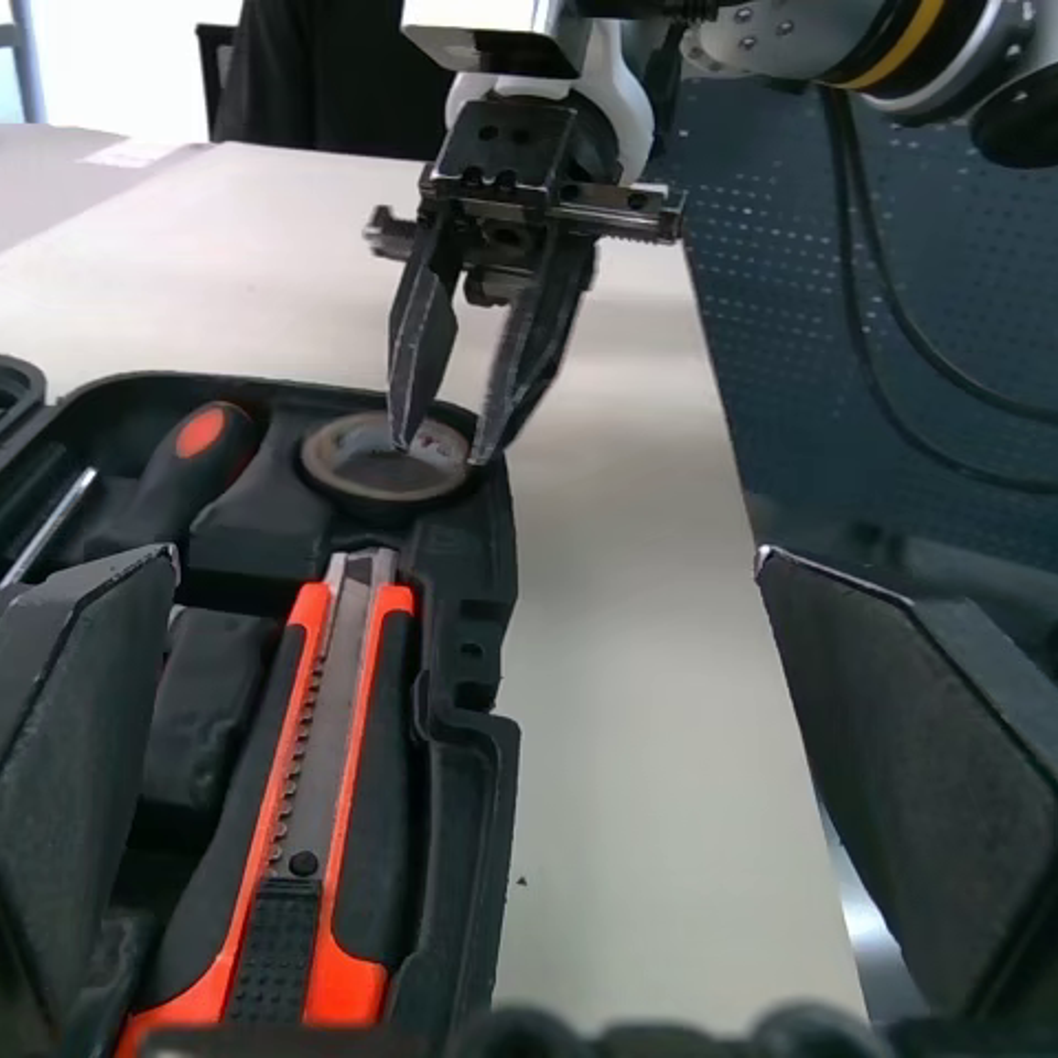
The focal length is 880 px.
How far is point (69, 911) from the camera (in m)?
0.071
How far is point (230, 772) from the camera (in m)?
0.171
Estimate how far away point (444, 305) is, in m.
0.265
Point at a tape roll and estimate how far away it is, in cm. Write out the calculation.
Position in the image: (384, 461)
Opposite edges: (300, 453), (468, 474)
Apparent span = √((468 − 300)² + (474 − 453)²) = 169 px
Real span ≈ 4.9 cm
Distance from the camera = focal length × real span ÷ apparent span = 880 × 4.9 ÷ 169 = 25.5 cm
